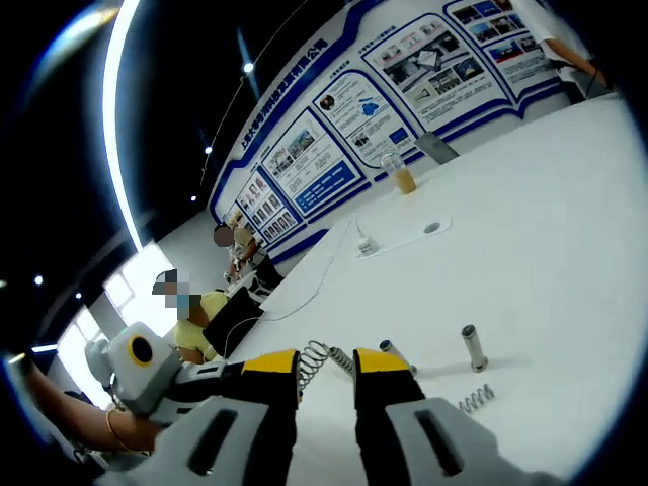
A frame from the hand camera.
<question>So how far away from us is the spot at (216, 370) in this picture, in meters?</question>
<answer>About 0.15 meters.</answer>
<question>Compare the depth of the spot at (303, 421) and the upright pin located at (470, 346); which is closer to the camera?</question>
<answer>The nearer one is the upright pin located at (470, 346).</answer>
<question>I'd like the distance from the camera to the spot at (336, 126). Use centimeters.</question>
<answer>Close to 203 centimeters.</answer>
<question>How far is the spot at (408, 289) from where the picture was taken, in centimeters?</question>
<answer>Its depth is about 32 centimeters.</answer>
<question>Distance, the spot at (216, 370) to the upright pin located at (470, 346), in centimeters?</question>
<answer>It's about 21 centimeters.</answer>
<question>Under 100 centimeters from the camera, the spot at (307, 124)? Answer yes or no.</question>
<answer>no</answer>
